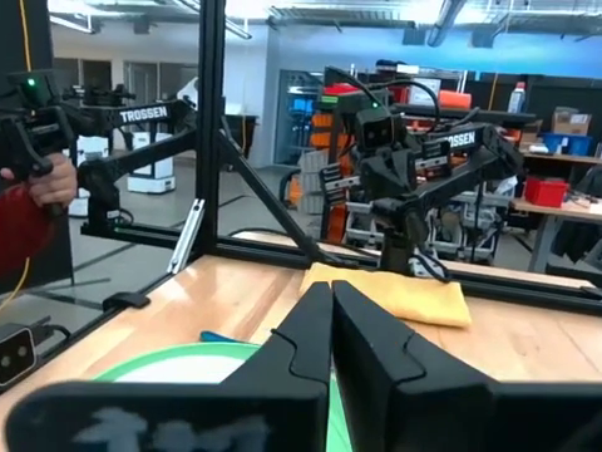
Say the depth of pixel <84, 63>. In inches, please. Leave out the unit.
194.5

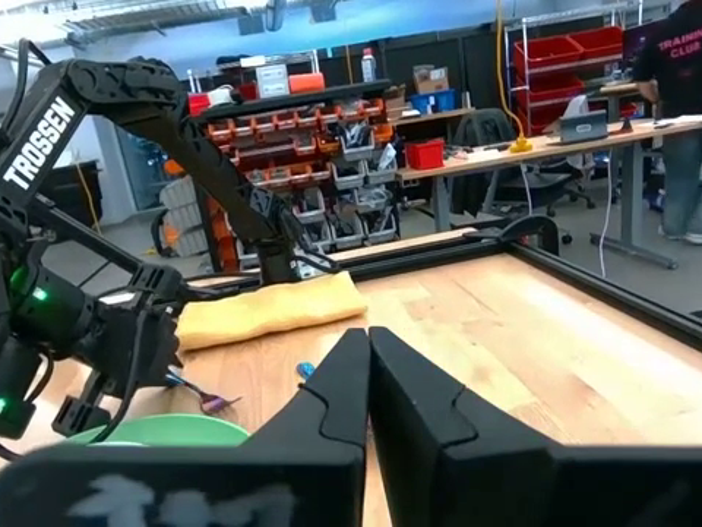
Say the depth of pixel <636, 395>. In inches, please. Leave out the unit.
15.5

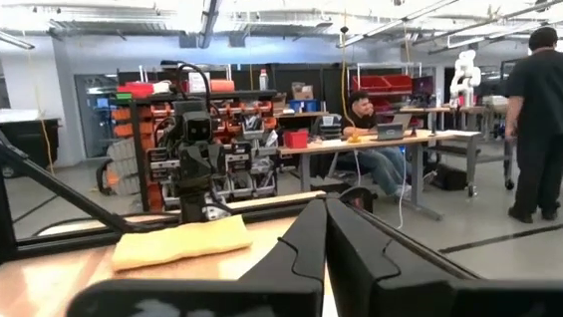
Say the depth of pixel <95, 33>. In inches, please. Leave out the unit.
198.6

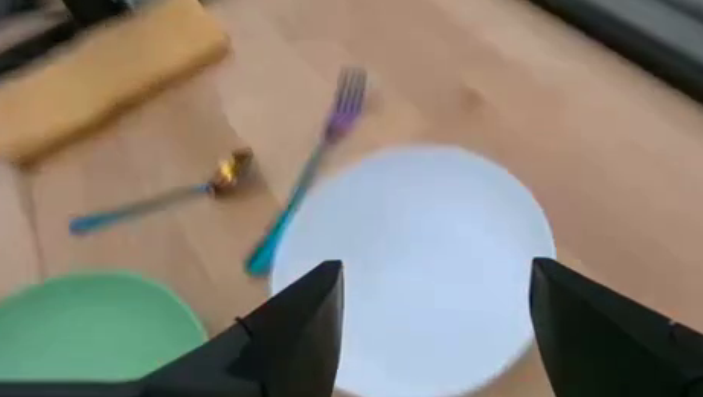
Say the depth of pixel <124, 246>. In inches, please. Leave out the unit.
16.1

